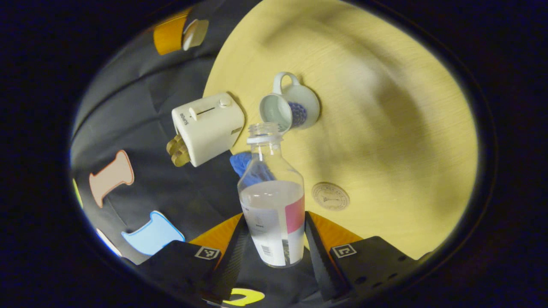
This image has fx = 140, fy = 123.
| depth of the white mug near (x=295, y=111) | 16.0 centimetres. |
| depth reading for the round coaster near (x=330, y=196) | 27.6 centimetres. |
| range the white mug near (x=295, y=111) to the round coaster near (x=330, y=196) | 22.5 centimetres. |
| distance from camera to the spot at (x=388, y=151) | 15.0 centimetres. |
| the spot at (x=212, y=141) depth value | 30.0 centimetres. |
